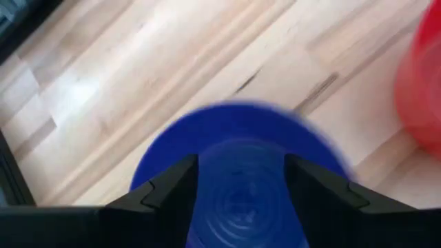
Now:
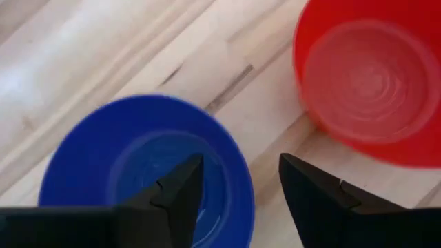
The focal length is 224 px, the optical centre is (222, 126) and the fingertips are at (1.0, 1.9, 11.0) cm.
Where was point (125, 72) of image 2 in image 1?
[197, 79]
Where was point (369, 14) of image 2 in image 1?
out of view
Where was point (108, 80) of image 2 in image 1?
[181, 87]
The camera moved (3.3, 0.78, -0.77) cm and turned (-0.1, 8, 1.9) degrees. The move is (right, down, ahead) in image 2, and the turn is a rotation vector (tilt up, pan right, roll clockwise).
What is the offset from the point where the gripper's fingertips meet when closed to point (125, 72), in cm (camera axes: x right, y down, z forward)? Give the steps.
In image 1: (197, 79)
Lens distortion: small
Corrected for the turn = (197, 79) rotated by (0.1, -8, -1.9) degrees = (163, 79)
Disparity in x = 163 - 125 = 38 px
Pixels from centre = 163 - 222 = -59 px
Depth = (focal length * move right - pixels from centre * move ahead) / disparity = (224 * 3.3 - (-59) * (-0.77)) / 38 = (739.2 - 45.43) / 38 = 693.77 / 38 = 18.3 cm
Right of the camera = (x - centre x) * depth / focal length = (125 - 222) * 18.3 / 224 = -7.9 cm
Down from the camera = (y - centre y) * depth / focal length = (72 - 126) * 18.3 / 224 = -4.4 cm
Offset = (right, down, depth) - fingertips = (-7.9, -4.4, 18.3) - (1.0, 1.9, 11.0) = (-8.9, -6.3, 7.3) cm
Between the fingers? no
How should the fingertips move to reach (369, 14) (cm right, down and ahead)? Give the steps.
In image 1: out of view, so can't triangulate
Depth by eye ~ 16.1 cm
Right of the camera = (x - centre x) * depth / focal length = (369 - 222) * 16.1 / 224 = 10.6 cm
Down from the camera = (y - centre y) * depth / focal length = (14 - 126) * 16.1 / 224 = -8.1 cm
Offset = (right, down, depth) - fingertips = (10.6, -8.1, 16.1) - (1.0, 1.9, 11.0) = (9.6, -10.0, 5.1) cm
Between the fingers? no
